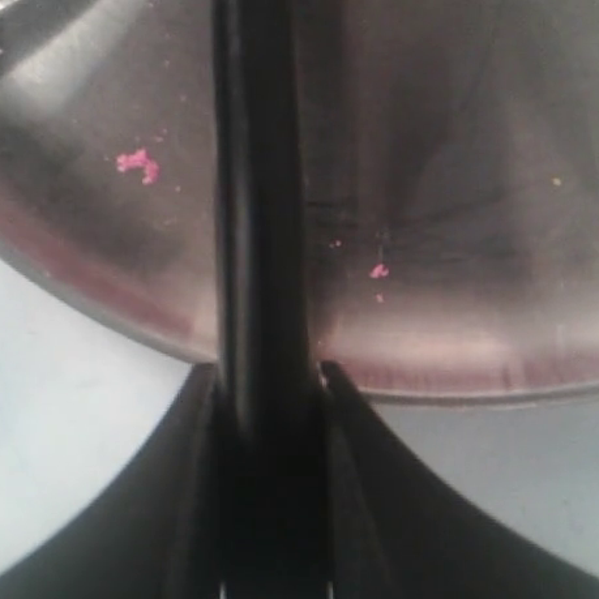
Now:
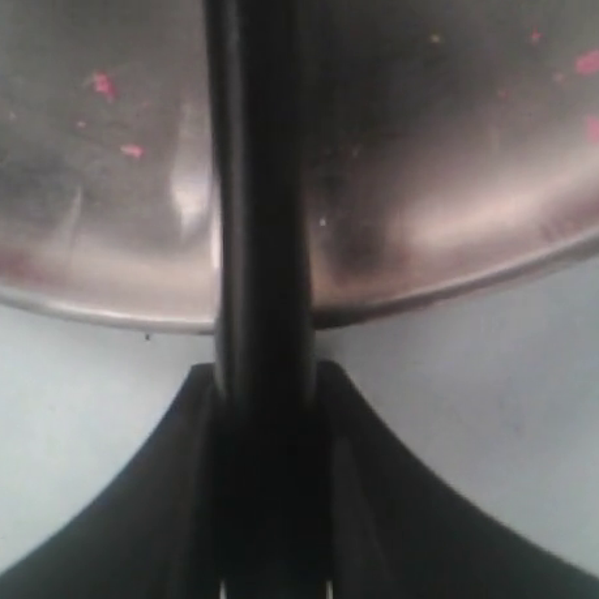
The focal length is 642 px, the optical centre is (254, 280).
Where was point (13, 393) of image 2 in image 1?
[124, 432]
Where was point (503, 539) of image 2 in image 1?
on the gripper
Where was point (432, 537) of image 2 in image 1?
on the gripper
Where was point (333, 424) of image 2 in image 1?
on the gripper
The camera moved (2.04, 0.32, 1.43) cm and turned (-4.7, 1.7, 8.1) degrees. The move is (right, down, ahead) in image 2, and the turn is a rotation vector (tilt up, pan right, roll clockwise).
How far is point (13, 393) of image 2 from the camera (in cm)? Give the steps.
Match in image 1: (124, 432)
Lens distortion: small
Without the rotation = (124, 432) rotated by (4.7, -1.7, -8.1) degrees = (125, 396)
Parallax in x = 125 - 13 = 112 px
Pixels from centre = 125 - 254 = -129 px
Depth = (focal length * move right - pixels from centre * move ahead) / parallax = (642 * 2.04 - (-129) * 1.43) / 112 = (1309.68 - (-184.47)) / 112 = 1494.15 / 112 = 13.3 cm
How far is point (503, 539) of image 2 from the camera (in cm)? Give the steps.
Match in image 1: it moves with the camera, so can't triangulate
Depth by eye ≈ 6.7 cm
